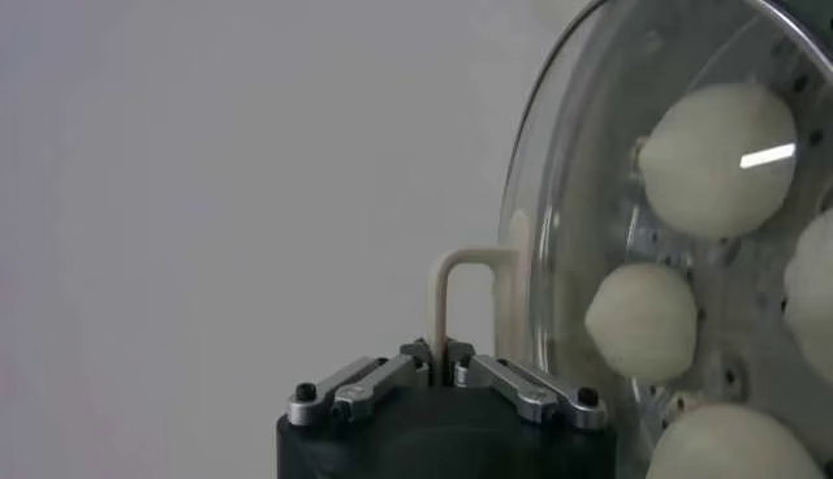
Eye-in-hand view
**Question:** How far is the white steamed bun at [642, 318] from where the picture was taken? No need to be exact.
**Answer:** 10 inches

